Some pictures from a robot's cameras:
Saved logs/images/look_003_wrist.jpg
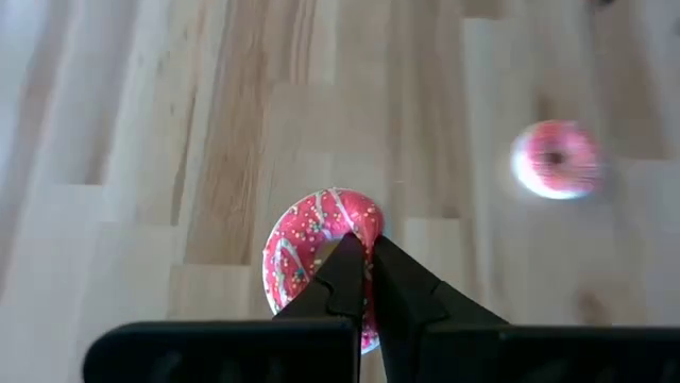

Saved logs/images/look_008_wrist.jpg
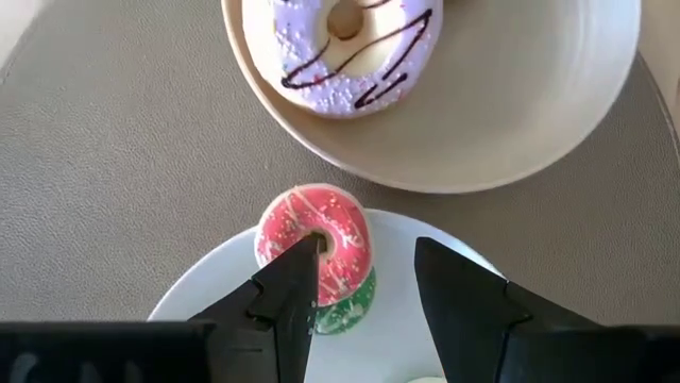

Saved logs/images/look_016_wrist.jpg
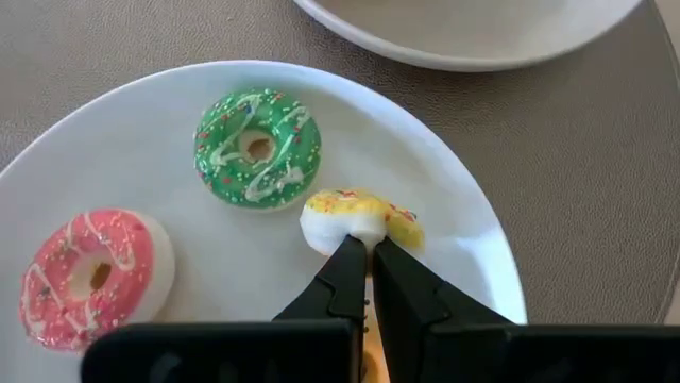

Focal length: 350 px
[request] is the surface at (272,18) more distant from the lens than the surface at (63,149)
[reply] Yes.
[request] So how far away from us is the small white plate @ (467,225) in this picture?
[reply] 0.134 m.
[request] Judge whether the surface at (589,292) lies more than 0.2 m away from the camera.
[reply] No.
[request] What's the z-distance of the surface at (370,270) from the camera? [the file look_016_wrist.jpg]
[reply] 0.094 m.
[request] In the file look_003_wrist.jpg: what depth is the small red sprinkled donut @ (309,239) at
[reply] 0.109 m.
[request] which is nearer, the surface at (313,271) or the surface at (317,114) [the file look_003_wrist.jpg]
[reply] The surface at (313,271).
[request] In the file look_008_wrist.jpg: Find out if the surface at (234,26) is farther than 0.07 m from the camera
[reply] Yes.
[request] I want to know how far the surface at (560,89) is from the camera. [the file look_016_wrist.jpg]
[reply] 0.165 m.
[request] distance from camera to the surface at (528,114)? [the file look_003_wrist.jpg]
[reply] 0.228 m.
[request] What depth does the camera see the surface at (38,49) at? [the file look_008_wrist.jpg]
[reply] 0.180 m.
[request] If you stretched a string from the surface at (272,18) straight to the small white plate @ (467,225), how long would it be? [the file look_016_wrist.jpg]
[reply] 0.128 m.
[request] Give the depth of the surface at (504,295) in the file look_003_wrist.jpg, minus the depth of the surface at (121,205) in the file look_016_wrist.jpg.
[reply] 0.062 m.
